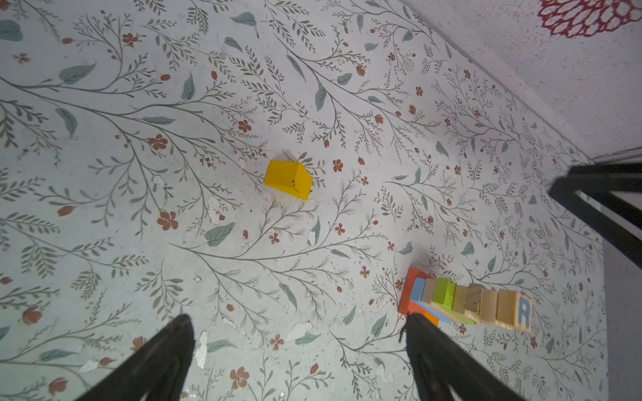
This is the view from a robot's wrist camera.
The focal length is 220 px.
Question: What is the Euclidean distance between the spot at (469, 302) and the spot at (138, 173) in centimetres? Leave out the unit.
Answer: 36.6

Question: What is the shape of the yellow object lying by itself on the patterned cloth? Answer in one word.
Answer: Cube

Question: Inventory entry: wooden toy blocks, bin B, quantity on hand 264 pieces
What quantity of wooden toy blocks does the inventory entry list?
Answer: The entry lists 264 pieces.

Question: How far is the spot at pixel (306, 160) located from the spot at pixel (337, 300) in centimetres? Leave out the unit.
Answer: 16.7

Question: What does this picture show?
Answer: A yellow block sits on a white cloth with a leaf and flower print, near a row of colorful blocks, with dark gripper parts at the edges of the view.

